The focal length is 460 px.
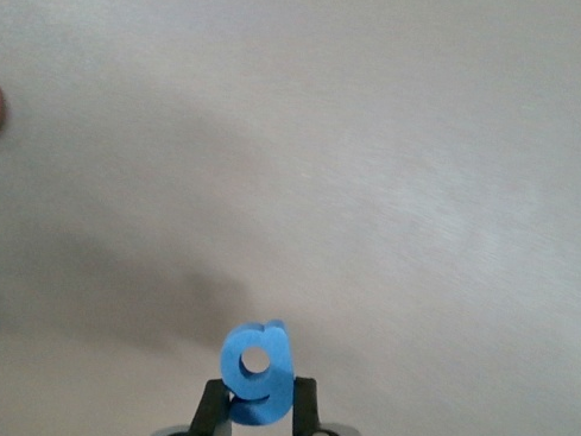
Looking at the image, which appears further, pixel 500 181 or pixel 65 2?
pixel 500 181

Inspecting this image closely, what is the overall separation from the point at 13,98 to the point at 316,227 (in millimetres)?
136

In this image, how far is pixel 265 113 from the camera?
0.197 meters

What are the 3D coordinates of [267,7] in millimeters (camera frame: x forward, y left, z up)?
(192, 9, 87)

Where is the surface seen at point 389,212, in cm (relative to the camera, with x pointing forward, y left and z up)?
(20.5, -4.4, 0.3)

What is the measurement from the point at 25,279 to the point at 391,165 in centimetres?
16.6

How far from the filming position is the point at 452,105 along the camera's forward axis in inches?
7.95

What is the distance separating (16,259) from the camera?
19.6 cm

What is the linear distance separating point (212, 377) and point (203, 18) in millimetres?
155

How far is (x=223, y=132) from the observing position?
19.6 cm

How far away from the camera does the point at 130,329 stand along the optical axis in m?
0.202

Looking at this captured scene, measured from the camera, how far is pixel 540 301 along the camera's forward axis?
0.215 meters

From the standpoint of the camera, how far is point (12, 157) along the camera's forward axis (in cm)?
19.1

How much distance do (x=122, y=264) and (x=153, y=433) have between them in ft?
0.263

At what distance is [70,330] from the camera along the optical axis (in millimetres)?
200

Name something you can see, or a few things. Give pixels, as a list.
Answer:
- blue lowercase letter [256,372]
